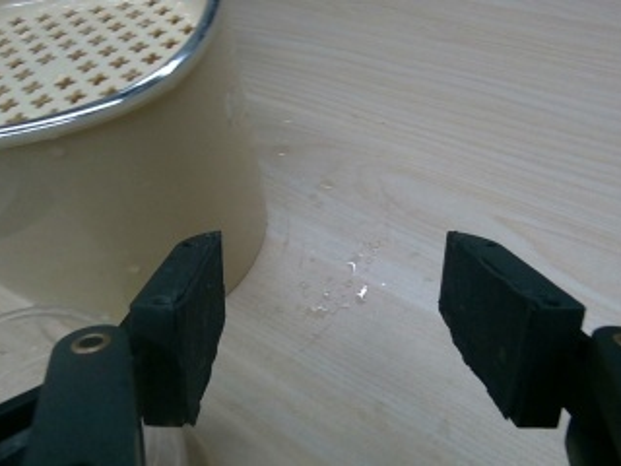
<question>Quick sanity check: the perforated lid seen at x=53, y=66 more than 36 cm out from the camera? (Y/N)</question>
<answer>N</answer>
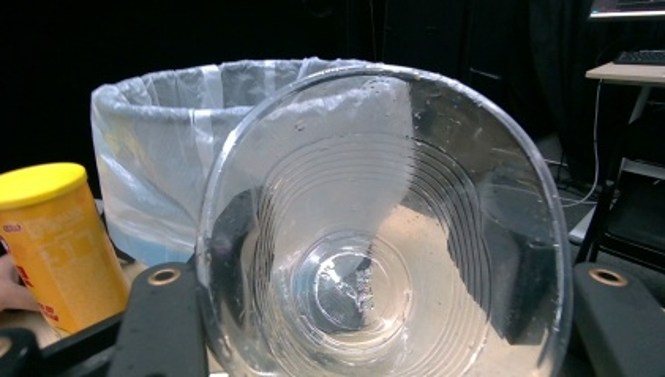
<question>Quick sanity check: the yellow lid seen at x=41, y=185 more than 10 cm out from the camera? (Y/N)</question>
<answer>Y</answer>
